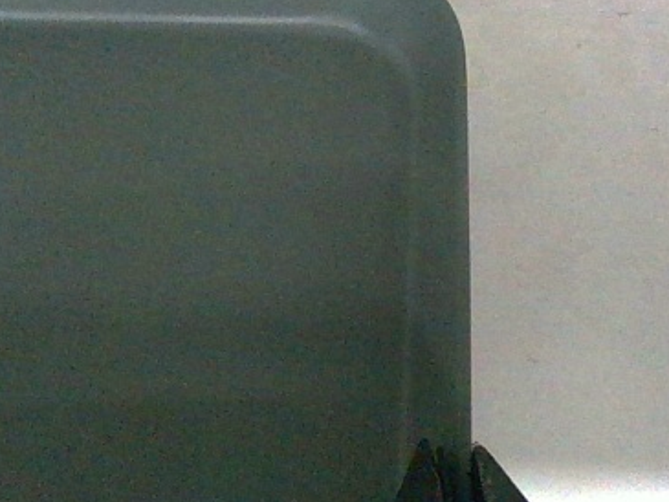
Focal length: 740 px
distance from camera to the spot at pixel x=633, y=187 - 25.2 cm
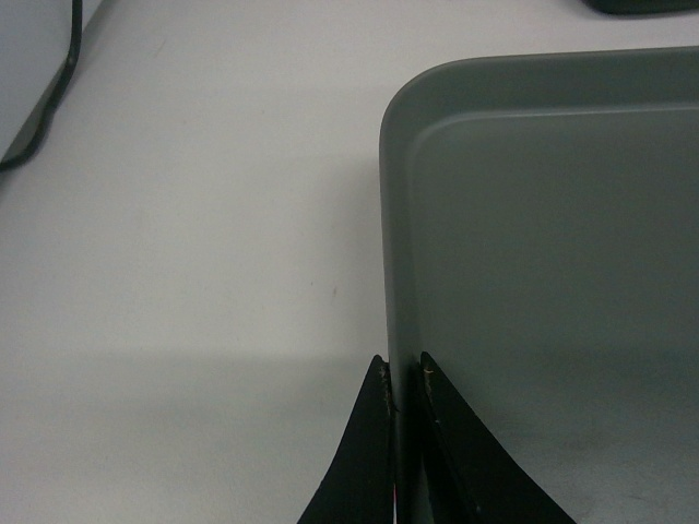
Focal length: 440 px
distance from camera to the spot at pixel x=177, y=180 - 20.8 cm
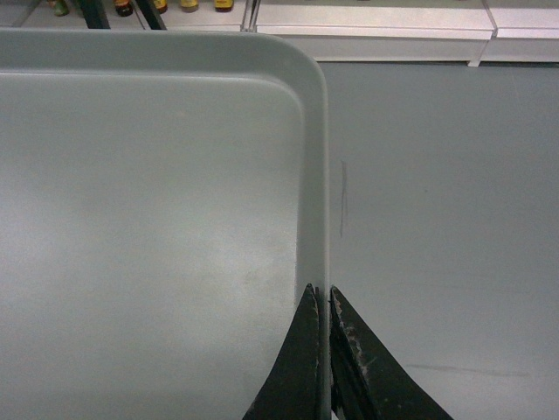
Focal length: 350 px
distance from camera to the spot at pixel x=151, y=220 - 12.1 cm
